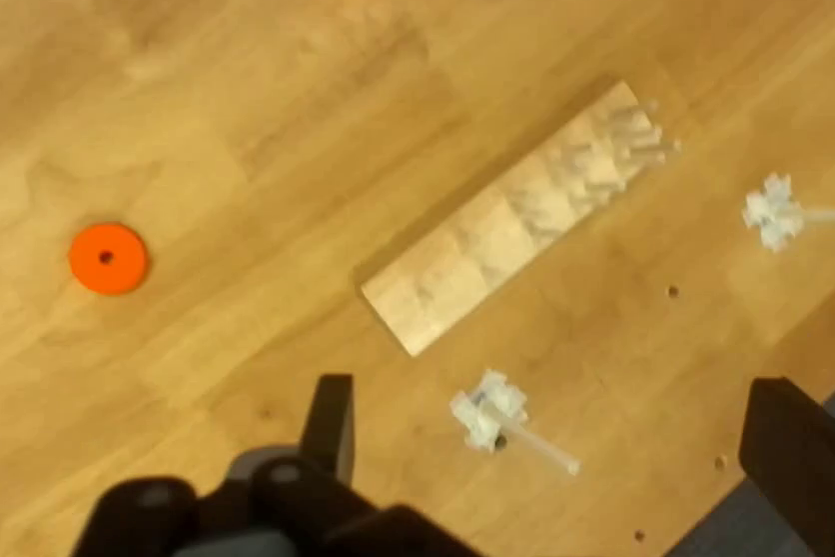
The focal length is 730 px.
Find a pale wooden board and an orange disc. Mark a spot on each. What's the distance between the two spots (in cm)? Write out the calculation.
Pale wooden board: pixel (573, 174), depth ≈ 45.4 cm
Orange disc: pixel (108, 249), depth ≈ 38.4 cm
Difference in the image plane ≈ 26.5 cm
Depth difference = 45.4 − 38.4 = 7.0 cm
Straight-line distance = √(difference in the image plane² + depth difference²) = √(26.5² + 7.0²) = 27.4 cm
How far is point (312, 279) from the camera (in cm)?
42.3
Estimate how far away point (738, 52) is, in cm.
49.4
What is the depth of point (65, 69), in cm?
37.6
